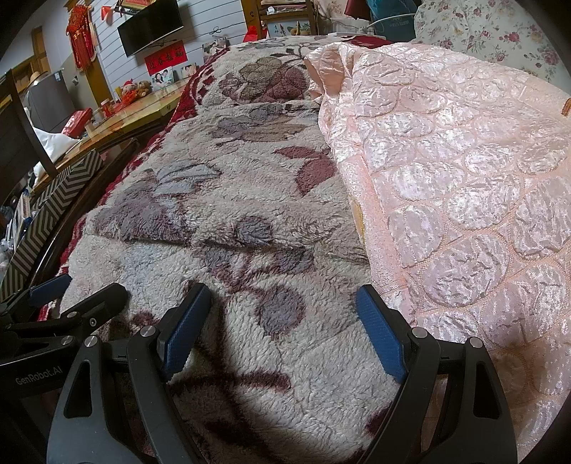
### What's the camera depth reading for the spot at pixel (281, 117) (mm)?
274

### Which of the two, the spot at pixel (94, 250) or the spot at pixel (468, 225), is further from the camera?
spot at pixel (94, 250)

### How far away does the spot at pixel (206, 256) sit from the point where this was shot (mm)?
130

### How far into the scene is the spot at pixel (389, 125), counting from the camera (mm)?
126

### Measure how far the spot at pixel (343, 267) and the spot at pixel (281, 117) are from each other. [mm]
239

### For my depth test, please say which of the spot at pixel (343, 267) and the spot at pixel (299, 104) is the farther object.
spot at pixel (299, 104)

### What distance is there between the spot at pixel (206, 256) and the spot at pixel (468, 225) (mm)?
146

